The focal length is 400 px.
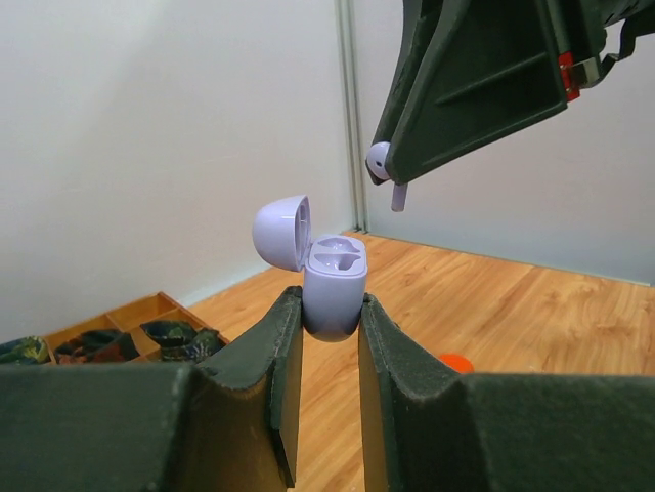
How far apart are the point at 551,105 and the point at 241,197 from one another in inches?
27.15

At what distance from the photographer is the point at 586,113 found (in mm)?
676

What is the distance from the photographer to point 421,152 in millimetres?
164

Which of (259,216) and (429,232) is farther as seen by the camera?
(429,232)

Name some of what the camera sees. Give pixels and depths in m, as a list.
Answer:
- open lilac charging case [336, 279]: 0.119 m

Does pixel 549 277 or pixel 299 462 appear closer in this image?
pixel 299 462

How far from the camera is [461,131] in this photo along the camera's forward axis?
16.7 cm

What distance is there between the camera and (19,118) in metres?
0.515

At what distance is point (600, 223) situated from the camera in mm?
719

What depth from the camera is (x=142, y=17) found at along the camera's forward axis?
1.978 feet

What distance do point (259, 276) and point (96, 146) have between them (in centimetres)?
36.6

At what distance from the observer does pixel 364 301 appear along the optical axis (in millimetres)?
127

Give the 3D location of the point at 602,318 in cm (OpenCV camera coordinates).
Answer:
(37.7, 9.6, 55.4)

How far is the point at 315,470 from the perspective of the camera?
1.227 feet

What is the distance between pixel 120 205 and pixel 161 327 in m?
0.257

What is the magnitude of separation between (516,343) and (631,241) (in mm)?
362

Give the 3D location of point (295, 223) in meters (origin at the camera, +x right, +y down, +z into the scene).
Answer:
(-0.012, -0.008, 0.124)

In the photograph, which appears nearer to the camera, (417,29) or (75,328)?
(417,29)
